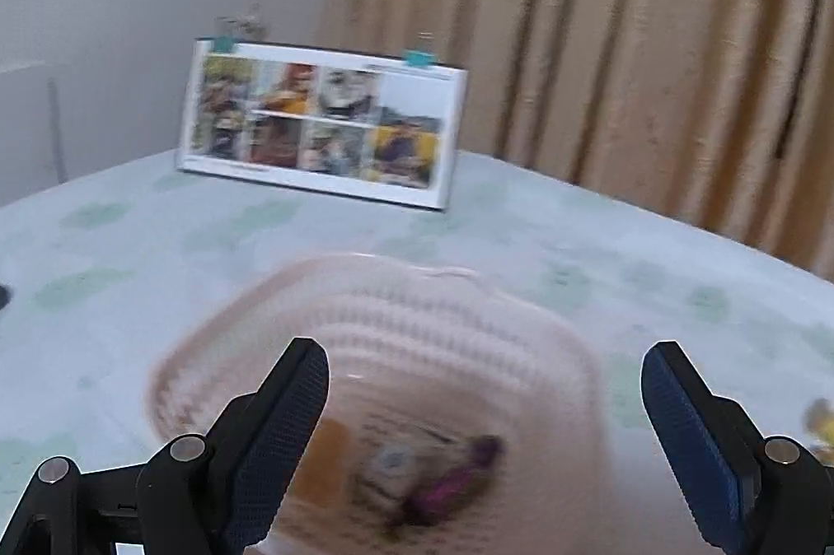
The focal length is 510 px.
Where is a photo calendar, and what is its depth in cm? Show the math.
Location: (320, 131)
Endpoints: (310, 190), (332, 52)
Apparent span = sqrt((332 - 310)^2 + (190 - 52)^2) = 140 px
Physical span: about 13.7 cm
Depth = focal length * physical span / apparent span = 510 * 13.7 / 140 = 49.9 cm
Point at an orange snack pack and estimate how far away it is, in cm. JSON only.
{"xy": [326, 464], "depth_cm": 19.5}
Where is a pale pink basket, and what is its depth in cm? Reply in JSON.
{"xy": [547, 345], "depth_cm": 23.8}
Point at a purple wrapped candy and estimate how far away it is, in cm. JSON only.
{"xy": [456, 481], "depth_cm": 20.7}
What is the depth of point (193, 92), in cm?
45.5
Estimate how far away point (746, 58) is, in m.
0.747
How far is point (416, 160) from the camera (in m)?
0.484
